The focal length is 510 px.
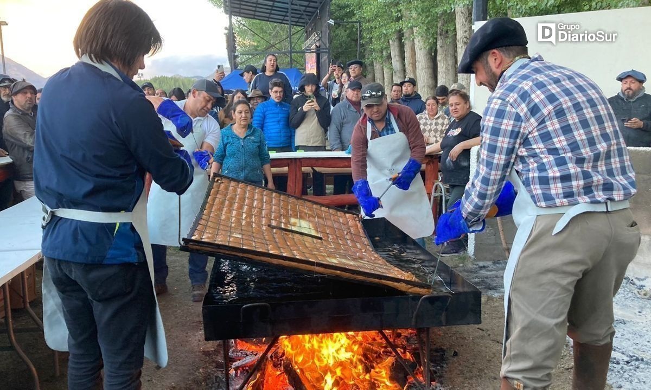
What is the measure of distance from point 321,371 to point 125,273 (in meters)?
1.52

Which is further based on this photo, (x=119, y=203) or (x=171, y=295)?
(x=171, y=295)

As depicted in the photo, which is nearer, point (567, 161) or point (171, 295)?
point (567, 161)

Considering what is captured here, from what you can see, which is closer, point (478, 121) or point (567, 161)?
point (567, 161)

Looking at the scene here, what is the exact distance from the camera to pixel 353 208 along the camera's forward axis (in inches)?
320

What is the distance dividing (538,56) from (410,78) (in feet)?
23.4

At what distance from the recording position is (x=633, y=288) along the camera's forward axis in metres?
5.00

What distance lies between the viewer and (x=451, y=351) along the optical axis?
3740mm

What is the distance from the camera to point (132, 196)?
219 cm

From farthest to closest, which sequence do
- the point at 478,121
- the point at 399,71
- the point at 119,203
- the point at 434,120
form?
the point at 399,71
the point at 434,120
the point at 478,121
the point at 119,203

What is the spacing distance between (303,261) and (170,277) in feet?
12.0

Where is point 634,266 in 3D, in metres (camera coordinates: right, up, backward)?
(3.18, -0.73, -5.21)

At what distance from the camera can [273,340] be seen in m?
2.81

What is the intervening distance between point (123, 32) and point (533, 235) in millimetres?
1980

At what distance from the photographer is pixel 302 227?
3.31m

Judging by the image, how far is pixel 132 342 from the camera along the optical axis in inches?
86.9

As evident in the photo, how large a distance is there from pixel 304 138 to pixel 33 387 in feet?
17.1

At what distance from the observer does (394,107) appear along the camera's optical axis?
16.5ft

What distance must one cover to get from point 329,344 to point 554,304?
153 centimetres

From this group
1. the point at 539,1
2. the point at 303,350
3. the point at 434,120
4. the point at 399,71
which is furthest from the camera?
the point at 399,71

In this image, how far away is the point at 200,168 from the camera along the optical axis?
481 centimetres

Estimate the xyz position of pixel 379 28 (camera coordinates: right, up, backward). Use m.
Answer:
(1.97, 6.08, -18.53)

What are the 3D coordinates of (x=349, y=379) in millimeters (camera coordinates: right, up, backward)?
(150, -1147, -3156)
